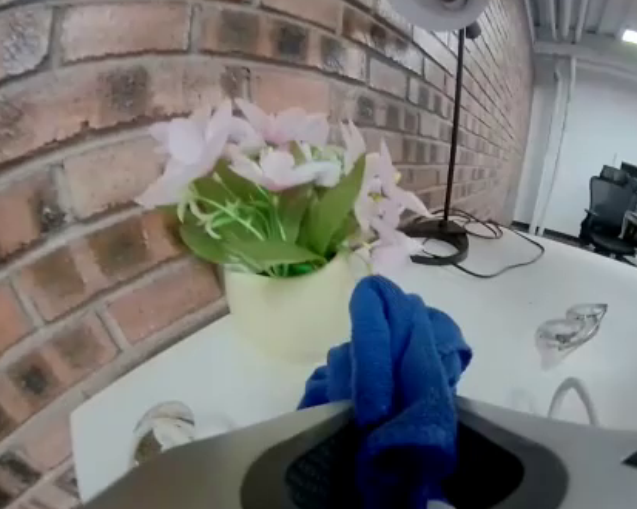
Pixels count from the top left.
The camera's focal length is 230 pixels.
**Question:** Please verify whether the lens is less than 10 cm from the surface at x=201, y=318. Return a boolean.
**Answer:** False

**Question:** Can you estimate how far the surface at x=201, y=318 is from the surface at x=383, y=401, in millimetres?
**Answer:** 234

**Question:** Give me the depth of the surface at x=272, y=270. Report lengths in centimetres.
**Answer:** 18.4

